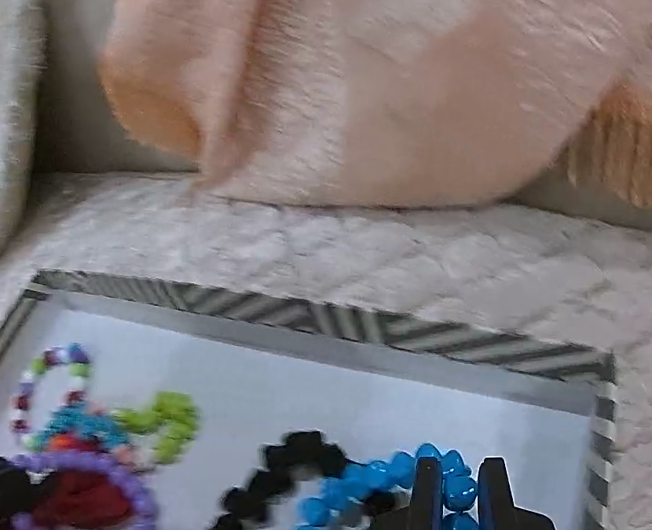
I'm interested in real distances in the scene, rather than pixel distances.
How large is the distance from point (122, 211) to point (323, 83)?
233 mm

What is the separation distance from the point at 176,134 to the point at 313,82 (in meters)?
0.13

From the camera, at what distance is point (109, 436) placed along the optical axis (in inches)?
7.79

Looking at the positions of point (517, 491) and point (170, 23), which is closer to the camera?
point (517, 491)

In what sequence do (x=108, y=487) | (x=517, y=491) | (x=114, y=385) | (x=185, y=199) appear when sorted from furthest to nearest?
(x=185, y=199)
(x=114, y=385)
(x=108, y=487)
(x=517, y=491)

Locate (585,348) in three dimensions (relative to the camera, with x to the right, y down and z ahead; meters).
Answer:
(0.079, 0.024, 0.132)

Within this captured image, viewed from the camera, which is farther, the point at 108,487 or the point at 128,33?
the point at 128,33

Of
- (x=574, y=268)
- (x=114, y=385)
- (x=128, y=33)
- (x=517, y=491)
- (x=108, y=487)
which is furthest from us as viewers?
(x=128, y=33)

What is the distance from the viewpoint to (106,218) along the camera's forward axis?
0.40 m

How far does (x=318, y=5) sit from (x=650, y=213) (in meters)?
0.20

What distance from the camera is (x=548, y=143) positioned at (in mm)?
185

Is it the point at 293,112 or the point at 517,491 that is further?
the point at 293,112

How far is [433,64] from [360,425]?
0.509 feet

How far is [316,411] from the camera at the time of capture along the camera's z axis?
18.7cm

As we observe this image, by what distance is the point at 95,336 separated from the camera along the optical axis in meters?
0.27

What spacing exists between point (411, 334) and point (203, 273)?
0.15 m

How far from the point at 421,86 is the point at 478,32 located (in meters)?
0.04

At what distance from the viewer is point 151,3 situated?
24.4cm

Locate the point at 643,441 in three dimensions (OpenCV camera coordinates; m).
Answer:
(0.111, 0.061, 0.136)

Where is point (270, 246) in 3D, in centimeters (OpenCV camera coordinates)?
(-3.2, -1.1, 28.1)

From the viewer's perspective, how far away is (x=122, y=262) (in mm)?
327

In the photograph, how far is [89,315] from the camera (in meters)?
0.29

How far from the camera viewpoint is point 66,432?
8.15 inches
